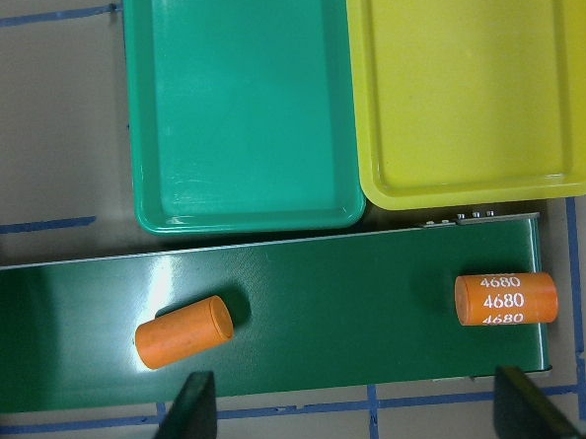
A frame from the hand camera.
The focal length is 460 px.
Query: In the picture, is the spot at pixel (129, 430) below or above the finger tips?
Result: Below.
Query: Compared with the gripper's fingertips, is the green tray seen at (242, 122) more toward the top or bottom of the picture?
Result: Top.
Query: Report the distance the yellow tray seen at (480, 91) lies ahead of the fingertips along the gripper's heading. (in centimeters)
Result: 36.8 cm.
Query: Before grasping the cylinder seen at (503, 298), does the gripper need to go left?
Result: No.
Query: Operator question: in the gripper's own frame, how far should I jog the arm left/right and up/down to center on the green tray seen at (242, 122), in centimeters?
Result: Left 9.9 cm / up 12.8 cm.
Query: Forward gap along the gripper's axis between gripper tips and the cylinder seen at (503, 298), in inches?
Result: 10.5 in.
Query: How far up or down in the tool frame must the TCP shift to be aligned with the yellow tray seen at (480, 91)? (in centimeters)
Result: Up 16.3 cm.
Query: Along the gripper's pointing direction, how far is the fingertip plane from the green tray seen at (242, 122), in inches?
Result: 14.7 in.
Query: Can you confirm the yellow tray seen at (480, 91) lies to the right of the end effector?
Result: Yes.
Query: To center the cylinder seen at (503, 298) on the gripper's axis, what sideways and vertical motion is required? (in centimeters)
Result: Right 16.2 cm / down 4.6 cm.
